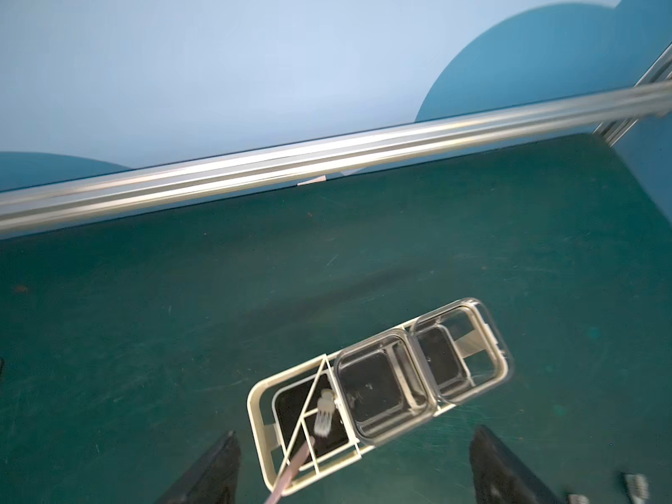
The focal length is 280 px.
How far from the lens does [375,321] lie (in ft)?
1.177

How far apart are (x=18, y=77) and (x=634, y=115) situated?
755mm

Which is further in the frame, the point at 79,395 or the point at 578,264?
the point at 578,264

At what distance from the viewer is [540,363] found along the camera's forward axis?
1.088ft

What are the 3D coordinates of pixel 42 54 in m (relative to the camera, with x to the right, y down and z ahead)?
(-0.254, -0.160, 0.277)

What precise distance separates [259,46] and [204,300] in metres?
0.279

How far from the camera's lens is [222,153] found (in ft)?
1.313

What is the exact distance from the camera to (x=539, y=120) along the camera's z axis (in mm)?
413

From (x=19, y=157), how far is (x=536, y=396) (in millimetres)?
647

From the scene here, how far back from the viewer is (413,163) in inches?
18.52

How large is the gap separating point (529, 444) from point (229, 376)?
1.169ft

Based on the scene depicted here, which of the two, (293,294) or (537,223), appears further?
(537,223)

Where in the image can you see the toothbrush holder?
(254,415)

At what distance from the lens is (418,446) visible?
0.973ft

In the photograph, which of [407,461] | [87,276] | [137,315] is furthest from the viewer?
[87,276]

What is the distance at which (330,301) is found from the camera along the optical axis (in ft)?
1.220

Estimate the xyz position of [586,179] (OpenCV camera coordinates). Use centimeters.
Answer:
(42.1, -11.3, 45.6)

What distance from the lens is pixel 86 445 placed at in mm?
306
